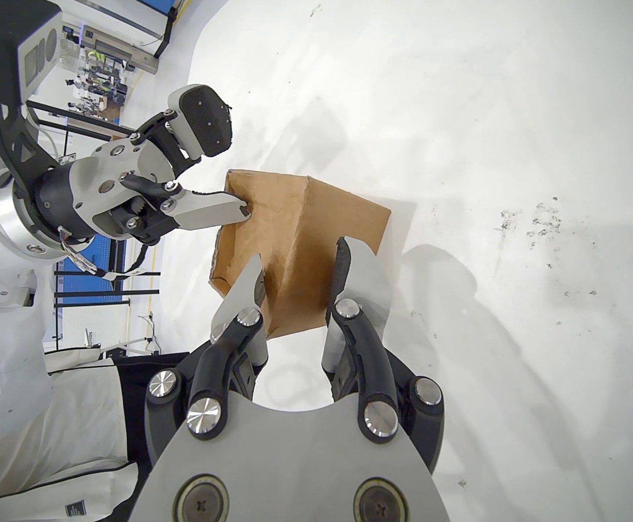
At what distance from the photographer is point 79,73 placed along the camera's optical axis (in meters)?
3.230

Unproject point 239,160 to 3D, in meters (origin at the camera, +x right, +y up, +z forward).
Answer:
(-0.080, 0.128, 0.305)

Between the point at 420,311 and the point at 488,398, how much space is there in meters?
0.052

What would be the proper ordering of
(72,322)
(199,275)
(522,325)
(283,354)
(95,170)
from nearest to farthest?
(522,325), (95,170), (283,354), (199,275), (72,322)

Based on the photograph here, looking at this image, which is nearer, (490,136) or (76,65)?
(490,136)

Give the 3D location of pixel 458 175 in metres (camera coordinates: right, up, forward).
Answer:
(0.087, 0.047, 0.126)

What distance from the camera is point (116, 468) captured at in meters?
0.577

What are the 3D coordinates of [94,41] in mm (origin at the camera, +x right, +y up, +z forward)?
(-2761, 2978, 2909)

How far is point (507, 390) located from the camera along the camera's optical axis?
10.8cm

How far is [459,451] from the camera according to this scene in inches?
4.76

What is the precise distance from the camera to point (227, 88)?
34.0 cm

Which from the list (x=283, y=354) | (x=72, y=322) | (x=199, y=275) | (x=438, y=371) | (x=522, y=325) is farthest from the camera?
(x=72, y=322)

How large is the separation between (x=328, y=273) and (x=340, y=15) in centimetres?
22.7

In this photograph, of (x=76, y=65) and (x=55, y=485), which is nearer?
(x=55, y=485)

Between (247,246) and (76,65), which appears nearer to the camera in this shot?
(247,246)

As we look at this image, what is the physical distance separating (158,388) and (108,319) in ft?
13.971

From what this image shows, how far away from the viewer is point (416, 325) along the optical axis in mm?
141

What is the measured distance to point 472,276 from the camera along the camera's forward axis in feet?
0.397

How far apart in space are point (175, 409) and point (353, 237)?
0.356 feet

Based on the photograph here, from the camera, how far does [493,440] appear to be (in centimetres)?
11.0

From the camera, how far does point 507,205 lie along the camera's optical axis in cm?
11.0

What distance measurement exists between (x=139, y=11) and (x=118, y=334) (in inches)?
170.36

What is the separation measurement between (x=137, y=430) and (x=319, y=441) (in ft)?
2.757
